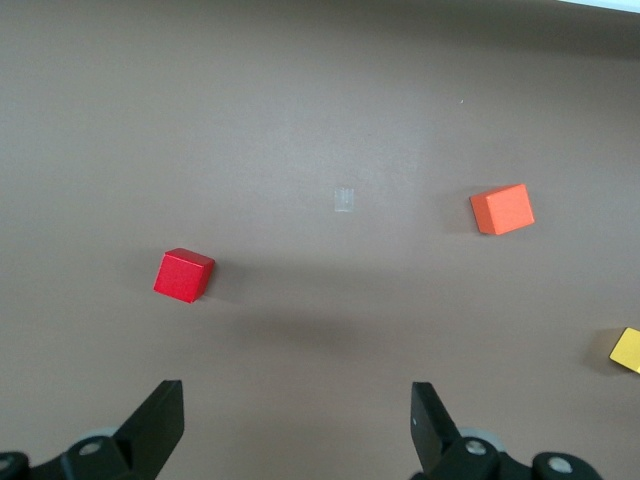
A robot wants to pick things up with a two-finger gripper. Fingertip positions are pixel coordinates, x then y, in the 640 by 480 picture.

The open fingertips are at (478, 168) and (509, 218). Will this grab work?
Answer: No

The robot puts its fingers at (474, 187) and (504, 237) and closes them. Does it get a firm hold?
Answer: Yes

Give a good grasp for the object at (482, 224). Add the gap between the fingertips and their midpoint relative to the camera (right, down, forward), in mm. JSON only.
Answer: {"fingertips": [[465, 218], [531, 201]], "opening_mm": 87, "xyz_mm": [220, -43, 485]}

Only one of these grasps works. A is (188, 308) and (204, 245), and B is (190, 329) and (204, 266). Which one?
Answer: A

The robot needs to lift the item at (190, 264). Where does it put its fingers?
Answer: [[170, 304], [201, 242]]

